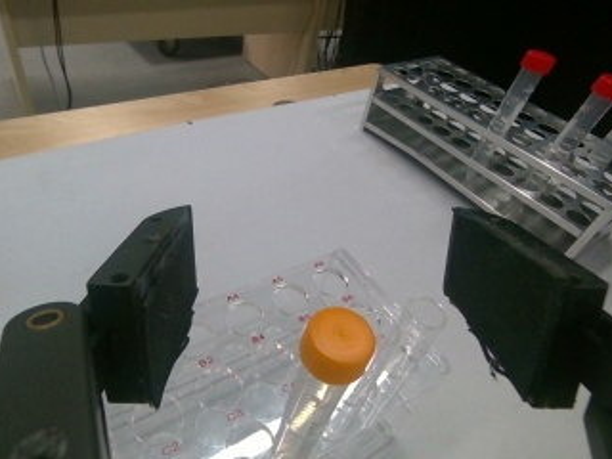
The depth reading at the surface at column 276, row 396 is 15.8 centimeters.
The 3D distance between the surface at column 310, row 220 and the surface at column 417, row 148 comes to 15.8 centimeters.
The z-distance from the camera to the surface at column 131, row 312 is 6.8 centimeters.
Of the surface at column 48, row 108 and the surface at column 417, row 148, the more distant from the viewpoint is the surface at column 48, row 108.
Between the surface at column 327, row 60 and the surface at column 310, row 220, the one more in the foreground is the surface at column 310, row 220.
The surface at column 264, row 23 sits 169.5 centimeters from the camera.
